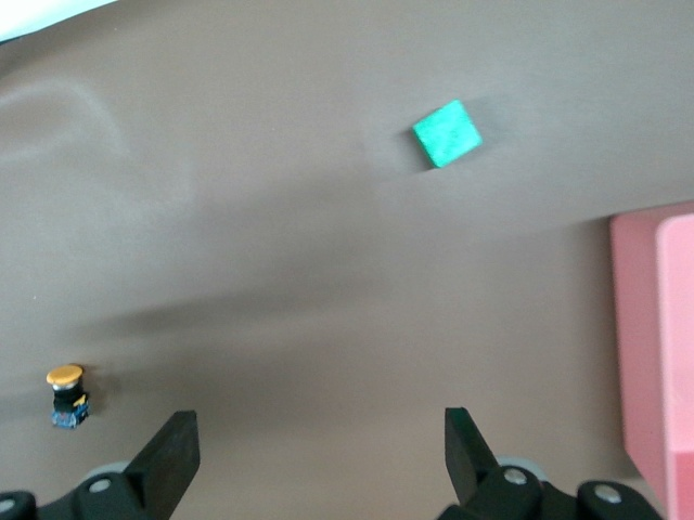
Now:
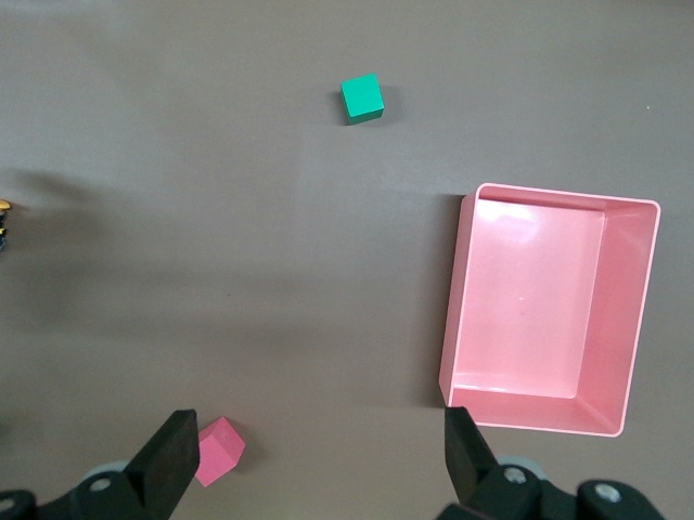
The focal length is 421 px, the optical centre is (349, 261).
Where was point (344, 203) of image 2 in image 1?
[452, 268]
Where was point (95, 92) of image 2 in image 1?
[121, 222]
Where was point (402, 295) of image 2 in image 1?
[555, 359]
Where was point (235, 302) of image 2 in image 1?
[351, 413]
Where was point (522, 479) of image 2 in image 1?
on the gripper
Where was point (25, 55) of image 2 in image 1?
[37, 205]
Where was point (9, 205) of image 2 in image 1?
[81, 369]
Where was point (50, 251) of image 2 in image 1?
[137, 404]
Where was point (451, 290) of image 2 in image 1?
[621, 340]
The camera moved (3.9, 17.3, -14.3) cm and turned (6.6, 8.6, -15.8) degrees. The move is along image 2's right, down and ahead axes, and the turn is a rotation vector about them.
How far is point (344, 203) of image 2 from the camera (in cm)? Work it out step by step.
Same point in image 1: (452, 268)
Lens distortion: small
With the camera's turn undone = (452, 268) rotated by (-6.6, -8.6, 15.8) degrees = (376, 335)
Shift in y = 335 - 203 = 132 px
Pixels from centre = 335 - 261 = 74 px
Depth = (focal length × move down - pixels from centre × move ahead) / shift = (421 × 17.3 - 74 × (-14.3)) / 132 = (7283.3 - (-1058.2)) / 132 = 8341.5 / 132 = 63.2 cm
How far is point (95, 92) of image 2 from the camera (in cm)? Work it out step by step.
Same point in image 1: (121, 222)
Lens distortion: small
With the camera's turn undone = (121, 222) rotated by (-6.6, -8.6, 15.8) degrees = (51, 194)
Shift in y = 194 - 92 = 102 px
Pixels from centre = 194 - 261 = -67 px
Depth = (focal length × move down - pixels from centre × move ahead) / shift = (421 × 17.3 - (-67) × (-14.3)) / 102 = (7283.3 - 958.1) / 102 = 6325.2 / 102 = 62.0 cm
